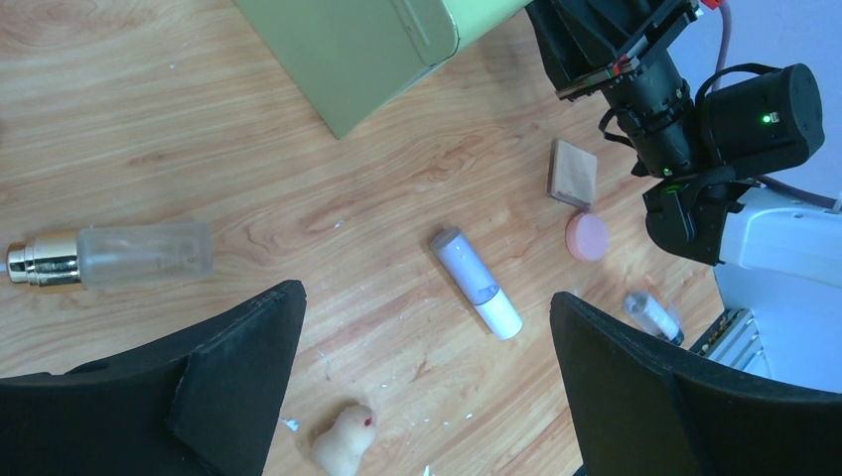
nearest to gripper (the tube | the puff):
The tube.
